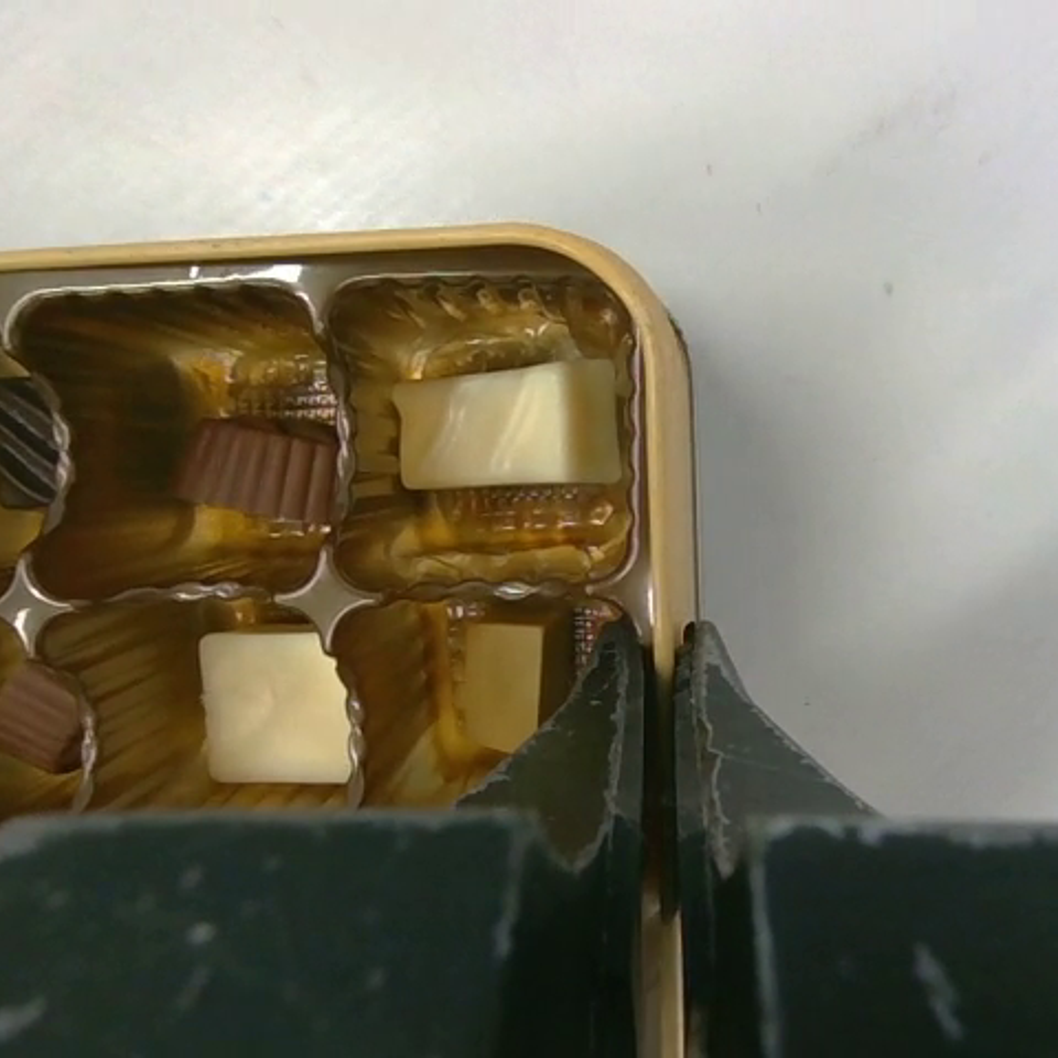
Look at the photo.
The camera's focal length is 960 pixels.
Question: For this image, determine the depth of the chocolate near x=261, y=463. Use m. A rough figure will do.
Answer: Approximately 0.16 m.

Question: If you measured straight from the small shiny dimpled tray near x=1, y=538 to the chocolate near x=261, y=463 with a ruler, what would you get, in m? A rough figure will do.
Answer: Approximately 0.05 m.

